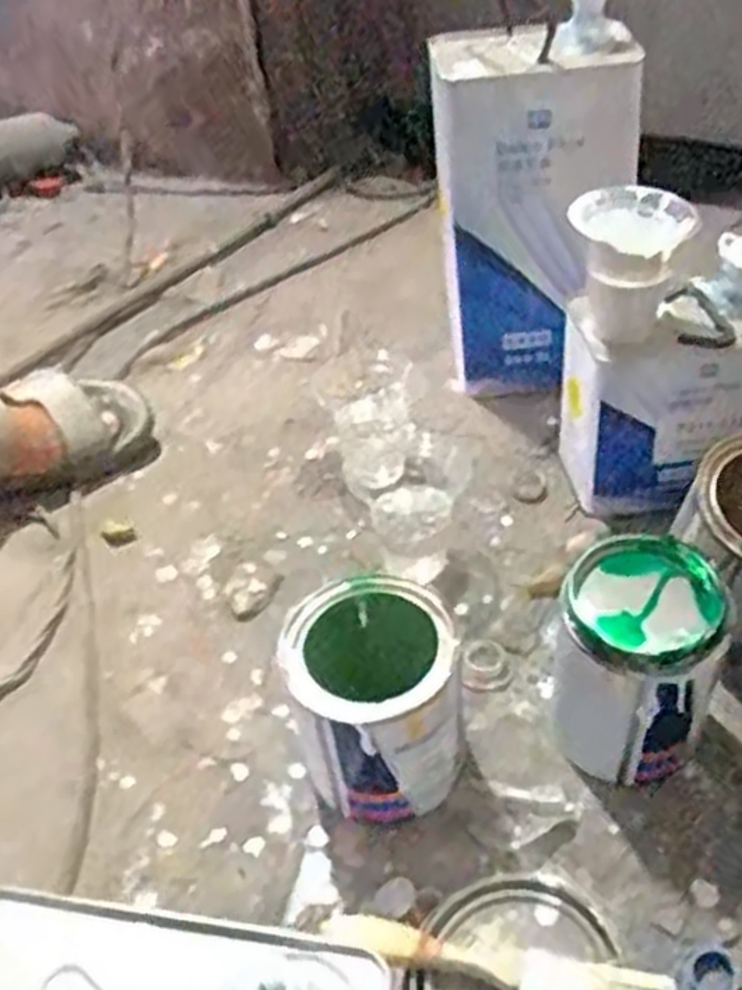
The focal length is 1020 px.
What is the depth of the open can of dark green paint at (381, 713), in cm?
65.5
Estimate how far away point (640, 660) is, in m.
0.621
